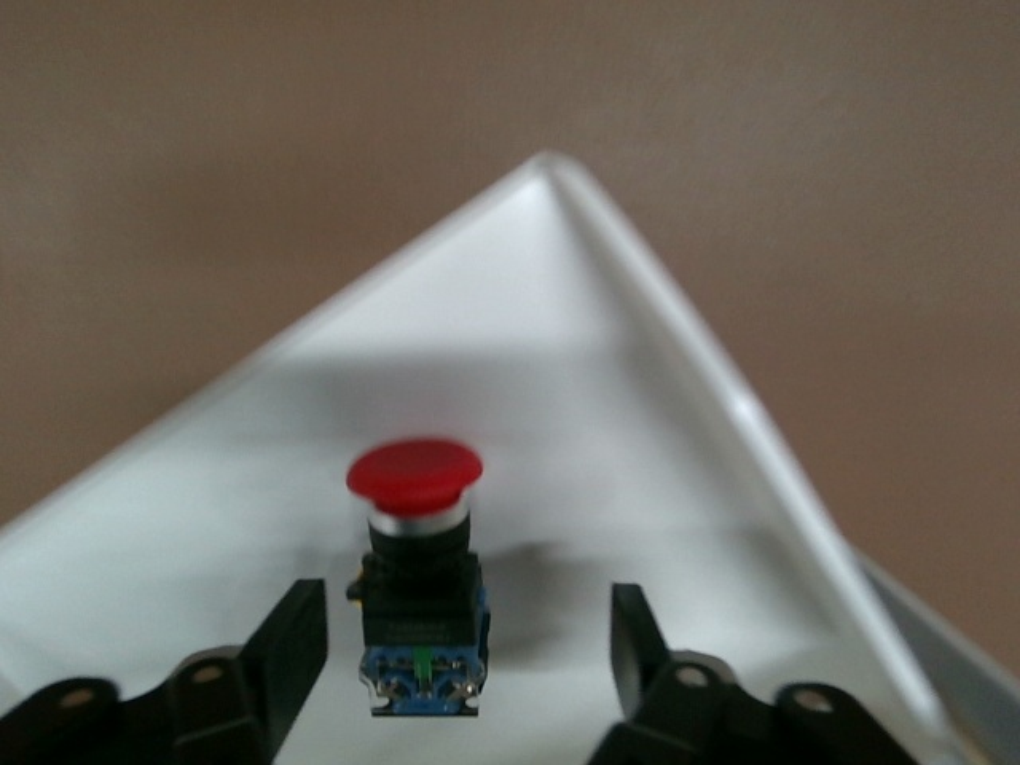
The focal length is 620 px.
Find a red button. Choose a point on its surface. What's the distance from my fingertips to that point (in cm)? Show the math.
Where the fingertips would meet: pixel (473, 609), depth ≈ 16.4 cm
Red button: pixel (416, 477), depth ≈ 17.3 cm
Forward = object depth - fingertip depth = 17.3 - 16.4 = 0.9 cm
Right of the fingertips ≈ -1.6 cm
Down from the fingertips ≈ -3.4 cm
Total distance = √(forward² + right² + down²) = √(0.9² + (-1.6)² + (-3.4)²) = 3.9 cm
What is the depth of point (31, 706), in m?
0.102
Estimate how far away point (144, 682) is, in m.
0.213
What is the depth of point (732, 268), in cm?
32.8
